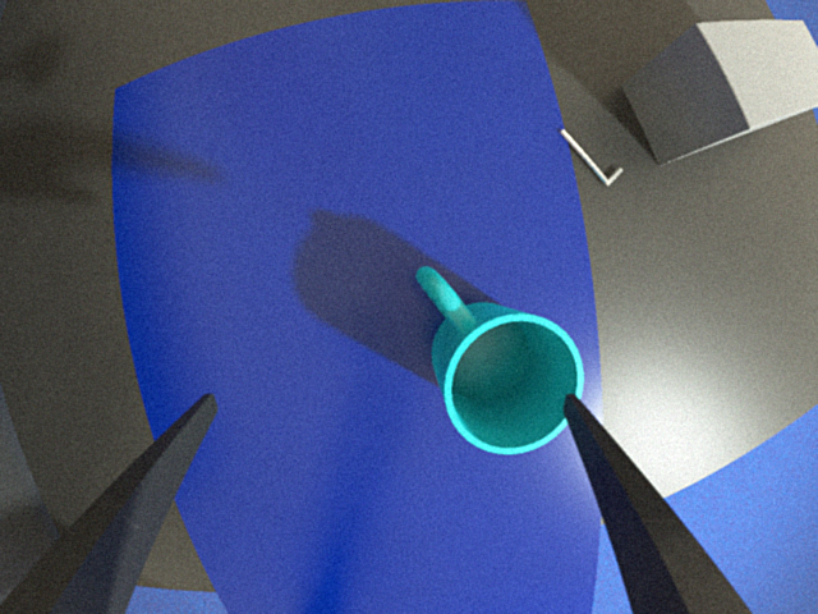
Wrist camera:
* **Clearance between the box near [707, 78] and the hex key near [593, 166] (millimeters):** 40 mm
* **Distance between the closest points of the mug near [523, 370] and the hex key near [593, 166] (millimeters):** 117 mm
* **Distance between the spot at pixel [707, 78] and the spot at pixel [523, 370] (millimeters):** 231 mm
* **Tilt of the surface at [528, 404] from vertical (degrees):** 0°
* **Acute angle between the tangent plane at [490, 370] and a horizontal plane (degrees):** 0°
